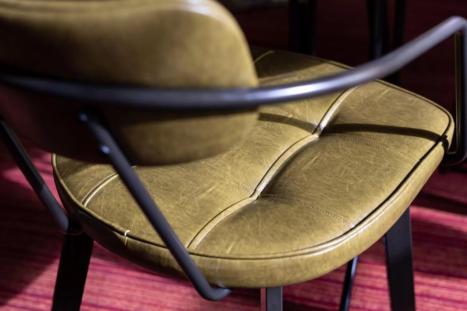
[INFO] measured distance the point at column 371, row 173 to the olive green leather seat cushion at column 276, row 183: 11.8 cm
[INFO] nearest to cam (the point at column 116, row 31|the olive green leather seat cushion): the point at column 116, row 31
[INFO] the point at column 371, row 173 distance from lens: 90.2 cm
